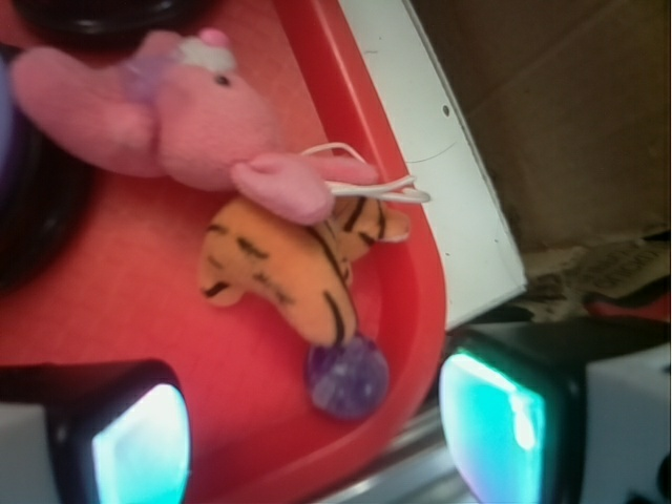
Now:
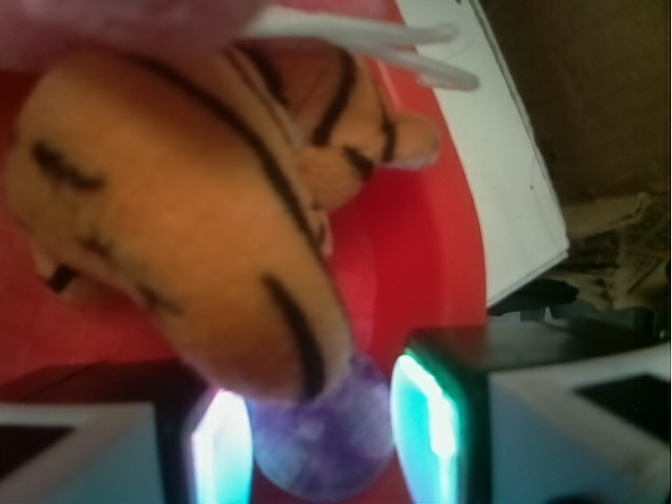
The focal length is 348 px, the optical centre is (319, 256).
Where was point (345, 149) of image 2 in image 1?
[360, 233]
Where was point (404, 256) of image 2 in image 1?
[397, 285]
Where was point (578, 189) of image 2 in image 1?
[535, 241]
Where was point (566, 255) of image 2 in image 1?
[524, 289]
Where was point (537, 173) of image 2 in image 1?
[501, 231]
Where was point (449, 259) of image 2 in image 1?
[422, 289]
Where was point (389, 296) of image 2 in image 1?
[388, 309]
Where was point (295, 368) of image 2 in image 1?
[333, 326]
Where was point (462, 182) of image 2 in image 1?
[431, 243]
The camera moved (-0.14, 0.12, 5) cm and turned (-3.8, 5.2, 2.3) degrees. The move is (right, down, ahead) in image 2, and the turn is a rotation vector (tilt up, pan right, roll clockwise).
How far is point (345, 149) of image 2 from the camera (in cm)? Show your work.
Same point in image 1: (360, 233)
Lens distortion: small
Without the rotation = (360, 233) rotated by (3.8, -5.2, -2.3) degrees = (327, 209)
Shift in y = 209 - 149 = 60 px
Pixels from centre = 209 - 256 = -47 px
Depth = (focal length · move down - pixels from centre · move ahead) / shift = (348 · 0.12 - (-47) · 5) / 60 = (41.76 - (-235)) / 60 = 276.76 / 60 = 4.6 cm
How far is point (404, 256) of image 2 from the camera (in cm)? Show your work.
Same point in image 1: (397, 285)
Lens distortion: small
Without the rotation = (397, 285) rotated by (3.8, -5.2, -2.3) degrees = (365, 259)
Shift in x = 365 - 404 = -39 px
Pixels from centre = 365 - 319 = 46 px
Depth = (focal length · move right - pixels from centre · move ahead) / shift = (348 · (-0.14) - 46 · 5) / (-39) = (-48.72 - 230) / (-39) = -278.72 / (-39) = 7.1 cm
